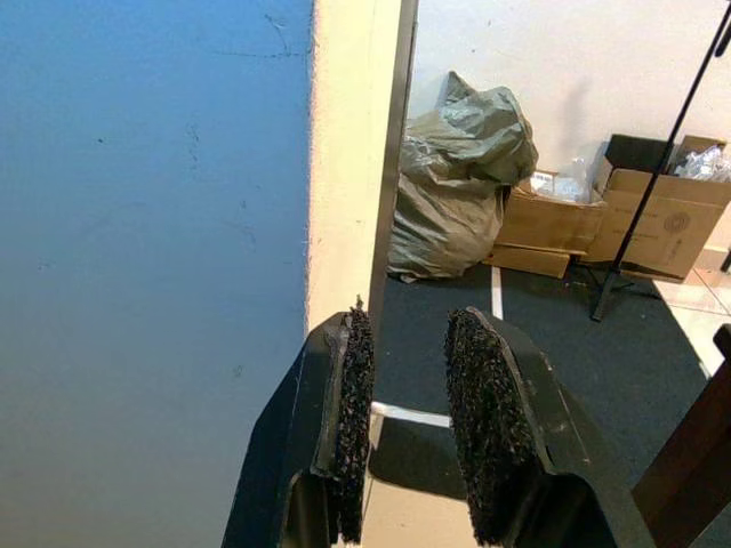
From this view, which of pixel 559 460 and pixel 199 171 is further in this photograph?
pixel 199 171

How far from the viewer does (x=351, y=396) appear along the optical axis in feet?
0.26

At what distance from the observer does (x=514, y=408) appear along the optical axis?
0.240 ft

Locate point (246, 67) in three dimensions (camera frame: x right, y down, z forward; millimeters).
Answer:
(-31, -53, 119)

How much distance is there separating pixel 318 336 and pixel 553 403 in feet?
0.14

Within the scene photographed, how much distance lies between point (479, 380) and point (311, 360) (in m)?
0.03

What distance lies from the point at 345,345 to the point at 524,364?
1.27 inches

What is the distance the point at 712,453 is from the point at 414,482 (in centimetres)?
69.2

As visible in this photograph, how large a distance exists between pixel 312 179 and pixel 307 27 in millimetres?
38

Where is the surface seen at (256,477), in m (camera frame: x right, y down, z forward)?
(-0.016, 0.030, 0.066)

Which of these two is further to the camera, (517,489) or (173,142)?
(173,142)

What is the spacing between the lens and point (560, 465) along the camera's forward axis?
0.210ft

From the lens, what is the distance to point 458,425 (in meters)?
0.10

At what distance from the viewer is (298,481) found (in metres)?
0.06

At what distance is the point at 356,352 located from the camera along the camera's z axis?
0.287 ft

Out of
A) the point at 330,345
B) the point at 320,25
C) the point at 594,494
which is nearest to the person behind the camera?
the point at 594,494

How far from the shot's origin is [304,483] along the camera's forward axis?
2.56 inches

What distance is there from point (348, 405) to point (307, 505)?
0.02 metres

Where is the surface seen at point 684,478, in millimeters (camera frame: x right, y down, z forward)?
(255, 167, 371)

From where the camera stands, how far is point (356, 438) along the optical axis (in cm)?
7.6

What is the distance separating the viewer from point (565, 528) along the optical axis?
6.6cm

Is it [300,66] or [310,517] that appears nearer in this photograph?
[310,517]

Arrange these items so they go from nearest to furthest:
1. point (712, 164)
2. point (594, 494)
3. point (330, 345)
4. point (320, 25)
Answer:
1. point (594, 494)
2. point (330, 345)
3. point (320, 25)
4. point (712, 164)
